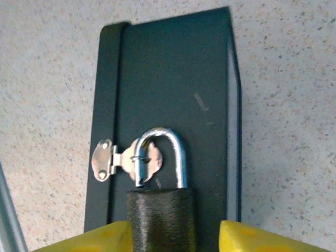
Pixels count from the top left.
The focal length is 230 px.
in-hand camera vertical offset from the tool axis to the small silver hasp located at (x=114, y=160): 11mm up
forward distance from the fingertips along the approach axis to the dark box located at (x=177, y=84): 54mm
tool tip to the small silver hasp located at (x=114, y=160) along axis: 38mm
lateral and vertical TCP move to the dark box located at (x=177, y=84): 1mm right and 47mm up
the small silver hasp located at (x=114, y=160) offset from gripper (L/R): 31mm left
